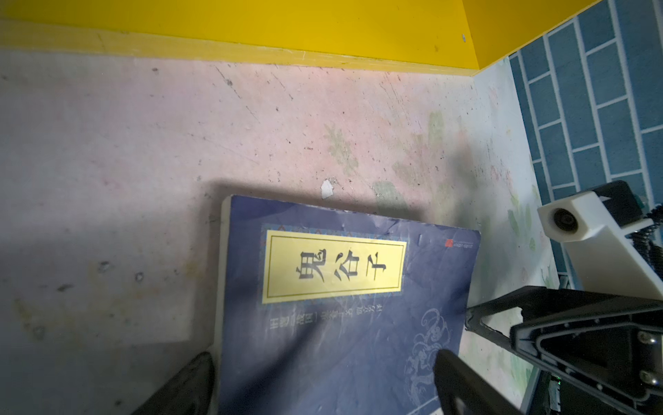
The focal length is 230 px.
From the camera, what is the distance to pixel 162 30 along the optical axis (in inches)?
3.70

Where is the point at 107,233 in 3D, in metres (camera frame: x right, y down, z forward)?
(-0.077, 0.002, 0.084)

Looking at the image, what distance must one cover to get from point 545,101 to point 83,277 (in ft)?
2.392

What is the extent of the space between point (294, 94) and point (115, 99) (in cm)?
8.5

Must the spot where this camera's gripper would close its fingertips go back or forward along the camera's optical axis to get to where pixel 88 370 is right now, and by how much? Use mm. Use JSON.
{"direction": "back", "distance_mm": 19}

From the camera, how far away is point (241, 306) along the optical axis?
0.084 meters

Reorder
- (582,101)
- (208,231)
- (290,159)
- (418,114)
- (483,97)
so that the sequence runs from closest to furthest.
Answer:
(208,231) → (290,159) → (418,114) → (483,97) → (582,101)

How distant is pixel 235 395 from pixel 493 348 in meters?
0.295

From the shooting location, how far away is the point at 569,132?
47.1cm

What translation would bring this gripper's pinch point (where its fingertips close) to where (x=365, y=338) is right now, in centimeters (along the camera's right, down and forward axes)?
(2.4, 0.4, 2.8)

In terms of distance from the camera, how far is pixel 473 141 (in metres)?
0.297

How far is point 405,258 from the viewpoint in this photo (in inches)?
5.36

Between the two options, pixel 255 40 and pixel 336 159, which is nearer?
pixel 255 40

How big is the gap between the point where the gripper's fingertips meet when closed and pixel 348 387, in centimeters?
3.4

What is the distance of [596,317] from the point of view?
142 mm

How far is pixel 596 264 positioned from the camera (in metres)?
0.167

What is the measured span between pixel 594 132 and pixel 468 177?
406 millimetres

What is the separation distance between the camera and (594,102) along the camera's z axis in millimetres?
438

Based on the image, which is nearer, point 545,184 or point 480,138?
point 480,138

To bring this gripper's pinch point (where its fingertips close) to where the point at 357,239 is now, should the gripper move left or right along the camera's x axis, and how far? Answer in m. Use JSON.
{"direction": "right", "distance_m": 0.019}

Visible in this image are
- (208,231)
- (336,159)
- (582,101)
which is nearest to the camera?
(208,231)

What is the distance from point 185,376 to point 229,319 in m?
0.020

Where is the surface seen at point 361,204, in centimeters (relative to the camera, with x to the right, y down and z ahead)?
(2.7, -1.4, 16.2)

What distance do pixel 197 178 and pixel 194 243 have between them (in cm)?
2.7

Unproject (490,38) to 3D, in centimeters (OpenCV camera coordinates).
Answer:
(21.0, -21.9, 29.0)

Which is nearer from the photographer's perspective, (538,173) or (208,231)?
(208,231)

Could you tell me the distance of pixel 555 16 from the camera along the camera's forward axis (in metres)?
0.247
